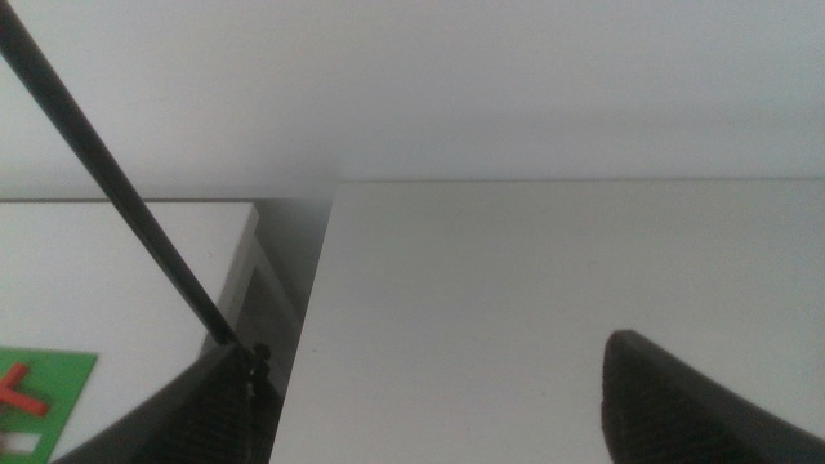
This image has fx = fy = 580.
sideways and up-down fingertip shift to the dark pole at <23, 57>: left by 226 mm, then up by 46 mm
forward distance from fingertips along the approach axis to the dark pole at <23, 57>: 249 mm
